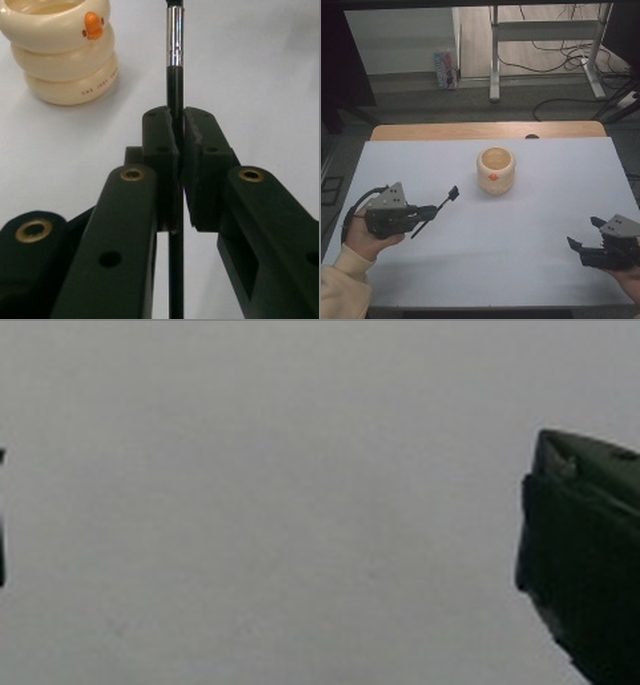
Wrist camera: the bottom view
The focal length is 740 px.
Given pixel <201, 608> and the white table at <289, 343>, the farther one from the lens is the white table at <289, 343>.
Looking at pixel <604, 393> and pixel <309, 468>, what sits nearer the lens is pixel <309, 468>.
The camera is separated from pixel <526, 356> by 25.4 cm.
